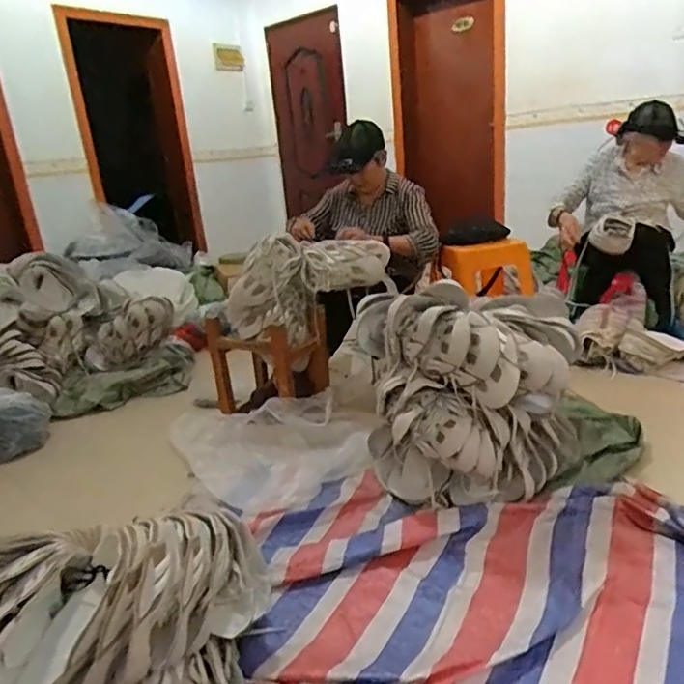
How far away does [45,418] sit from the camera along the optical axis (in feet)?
5.798

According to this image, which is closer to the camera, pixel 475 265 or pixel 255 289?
pixel 255 289

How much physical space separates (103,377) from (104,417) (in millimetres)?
169

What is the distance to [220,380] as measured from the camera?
1.764 metres

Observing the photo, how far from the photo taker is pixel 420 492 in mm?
1337

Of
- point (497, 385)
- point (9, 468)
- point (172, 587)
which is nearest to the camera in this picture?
point (172, 587)

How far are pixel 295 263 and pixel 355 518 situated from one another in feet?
2.368

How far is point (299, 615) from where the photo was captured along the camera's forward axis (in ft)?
3.411

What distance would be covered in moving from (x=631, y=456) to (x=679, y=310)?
106.9cm

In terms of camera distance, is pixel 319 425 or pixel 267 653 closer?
pixel 267 653

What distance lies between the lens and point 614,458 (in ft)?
4.299

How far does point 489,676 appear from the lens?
2.850 ft

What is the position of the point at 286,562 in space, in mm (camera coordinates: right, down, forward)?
(-113, 450, 1112)

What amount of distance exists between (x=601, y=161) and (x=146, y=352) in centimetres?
200.1

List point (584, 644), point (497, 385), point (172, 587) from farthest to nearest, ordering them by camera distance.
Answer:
point (497, 385) → point (584, 644) → point (172, 587)

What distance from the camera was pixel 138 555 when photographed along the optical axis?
2.630 ft

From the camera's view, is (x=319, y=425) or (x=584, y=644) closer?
(x=584, y=644)

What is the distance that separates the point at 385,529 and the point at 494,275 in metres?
1.280

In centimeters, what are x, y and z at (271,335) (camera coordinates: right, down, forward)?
(-21.3, -1.9, 166.0)

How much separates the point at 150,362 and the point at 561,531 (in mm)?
1547

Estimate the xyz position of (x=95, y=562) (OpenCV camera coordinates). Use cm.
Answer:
(-39.9, 35.7, 88.2)

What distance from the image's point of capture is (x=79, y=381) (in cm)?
196.0

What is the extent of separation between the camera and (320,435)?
4.964 feet
